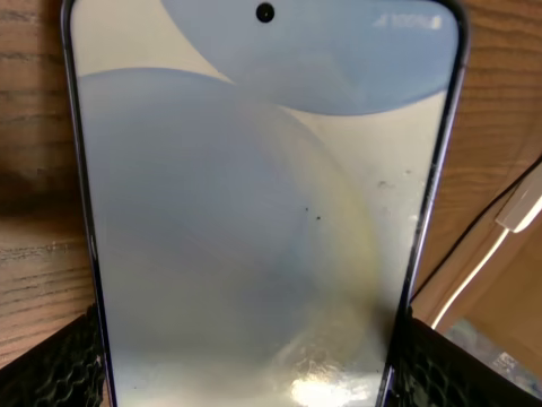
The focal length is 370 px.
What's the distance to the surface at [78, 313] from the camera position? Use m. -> 0.122 metres
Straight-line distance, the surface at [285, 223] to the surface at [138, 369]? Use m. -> 0.054 metres
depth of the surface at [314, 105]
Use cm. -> 6.8 centimetres
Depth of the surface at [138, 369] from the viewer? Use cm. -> 9.1 centimetres
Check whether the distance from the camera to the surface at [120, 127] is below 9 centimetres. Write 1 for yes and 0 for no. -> 1
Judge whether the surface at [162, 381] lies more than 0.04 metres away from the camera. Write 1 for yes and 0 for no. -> 1
